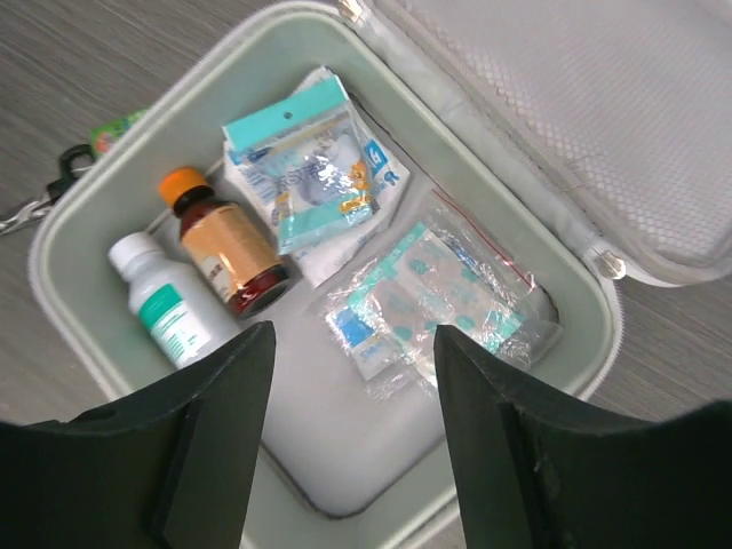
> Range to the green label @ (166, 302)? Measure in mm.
I'd estimate 266 mm.
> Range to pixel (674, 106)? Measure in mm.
I'd estimate 224 mm.
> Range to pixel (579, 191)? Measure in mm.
I'd estimate 199 mm.
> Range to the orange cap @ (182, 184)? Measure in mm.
I'd estimate 280 mm.
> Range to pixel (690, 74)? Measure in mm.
I'd estimate 232 mm.
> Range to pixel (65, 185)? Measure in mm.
I'd estimate 331 mm.
